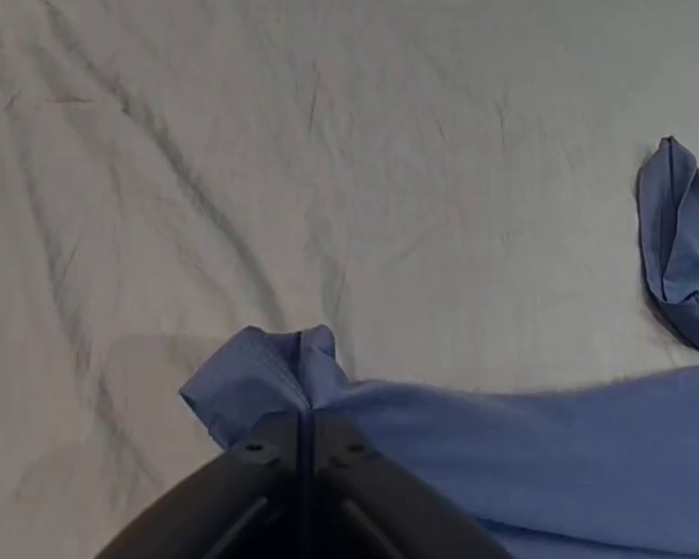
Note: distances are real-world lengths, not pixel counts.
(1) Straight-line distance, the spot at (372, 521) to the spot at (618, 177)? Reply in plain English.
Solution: About 12.8 inches, straight-line.
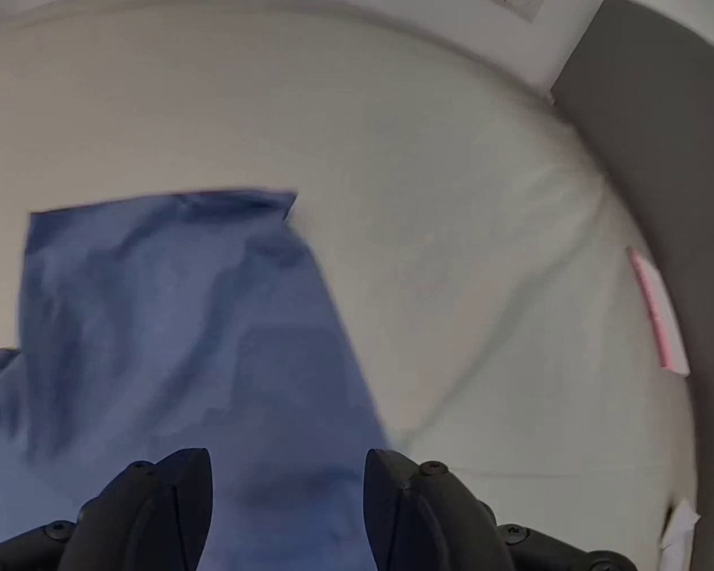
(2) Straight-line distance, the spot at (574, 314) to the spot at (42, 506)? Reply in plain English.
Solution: About 16.0 inches, straight-line.
